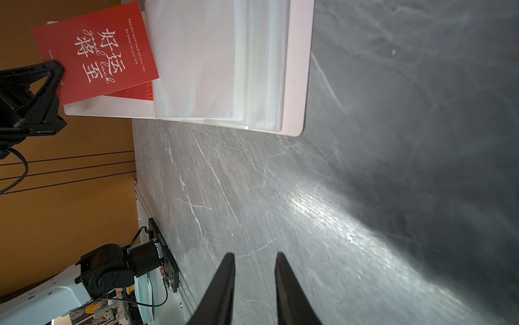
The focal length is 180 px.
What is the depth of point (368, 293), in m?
0.106
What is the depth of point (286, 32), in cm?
12.1
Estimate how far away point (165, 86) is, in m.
0.244
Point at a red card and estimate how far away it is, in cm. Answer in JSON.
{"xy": [98, 43], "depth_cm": 24.7}
